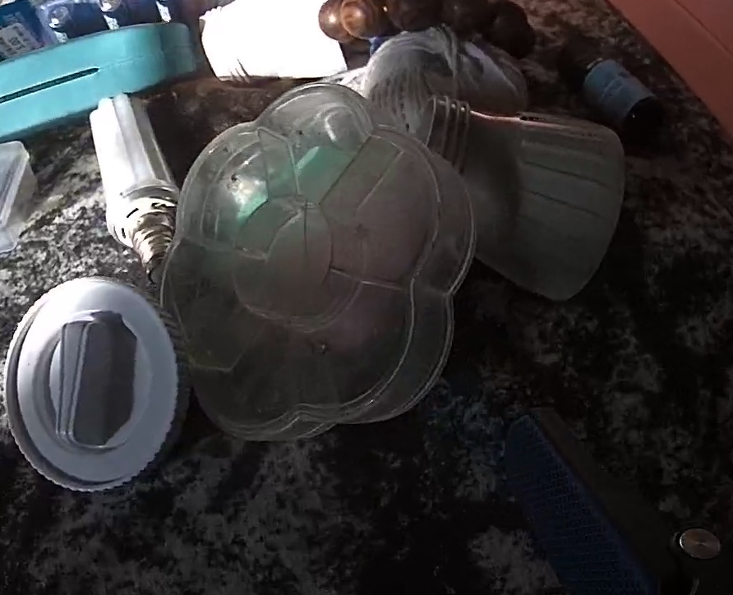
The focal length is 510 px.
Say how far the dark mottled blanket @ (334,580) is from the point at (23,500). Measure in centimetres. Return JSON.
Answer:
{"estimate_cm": 9.7}
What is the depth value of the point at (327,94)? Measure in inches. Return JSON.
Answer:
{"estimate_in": 6.3}
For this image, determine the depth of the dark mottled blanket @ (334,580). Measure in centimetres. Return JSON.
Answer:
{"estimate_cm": 14.9}
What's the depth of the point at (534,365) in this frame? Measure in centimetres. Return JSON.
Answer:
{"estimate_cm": 18.5}
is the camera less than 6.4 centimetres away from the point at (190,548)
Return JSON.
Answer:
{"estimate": false}
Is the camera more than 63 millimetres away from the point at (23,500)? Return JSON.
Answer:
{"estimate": true}
